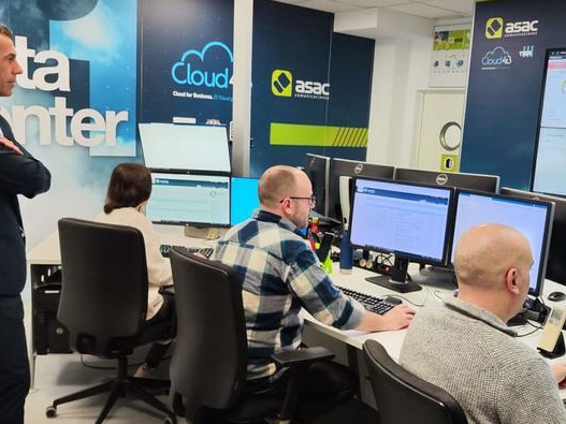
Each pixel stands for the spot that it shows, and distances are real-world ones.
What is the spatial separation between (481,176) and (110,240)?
1873 mm

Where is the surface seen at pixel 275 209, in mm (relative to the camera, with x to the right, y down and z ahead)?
(-25, -7, 2188)

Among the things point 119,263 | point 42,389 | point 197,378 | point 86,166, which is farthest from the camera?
point 86,166

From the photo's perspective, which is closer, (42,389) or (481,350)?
(481,350)

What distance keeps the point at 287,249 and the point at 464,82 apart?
5053 mm

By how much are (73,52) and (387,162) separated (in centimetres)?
376

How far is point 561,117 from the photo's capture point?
5052 millimetres

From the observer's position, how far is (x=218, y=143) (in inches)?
152

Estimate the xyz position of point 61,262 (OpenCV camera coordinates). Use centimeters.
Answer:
(-100, 23, 278)

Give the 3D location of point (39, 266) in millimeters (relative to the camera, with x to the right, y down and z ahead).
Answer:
(-1279, 290, 3242)

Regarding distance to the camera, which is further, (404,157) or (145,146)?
(404,157)

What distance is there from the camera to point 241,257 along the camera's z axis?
83.9 inches

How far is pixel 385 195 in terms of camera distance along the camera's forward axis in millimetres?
2804

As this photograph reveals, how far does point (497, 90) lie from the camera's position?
18.2 ft

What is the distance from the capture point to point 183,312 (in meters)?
2.16

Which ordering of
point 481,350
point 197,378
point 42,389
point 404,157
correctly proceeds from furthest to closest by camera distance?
point 404,157
point 42,389
point 197,378
point 481,350

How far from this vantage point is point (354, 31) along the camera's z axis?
264 inches

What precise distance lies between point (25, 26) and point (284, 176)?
3.57 metres

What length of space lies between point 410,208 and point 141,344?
4.55 ft

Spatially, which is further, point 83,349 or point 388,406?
point 83,349

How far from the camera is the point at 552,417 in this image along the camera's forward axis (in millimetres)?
1146

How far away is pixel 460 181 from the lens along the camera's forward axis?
10.5ft

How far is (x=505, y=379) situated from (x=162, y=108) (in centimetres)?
492
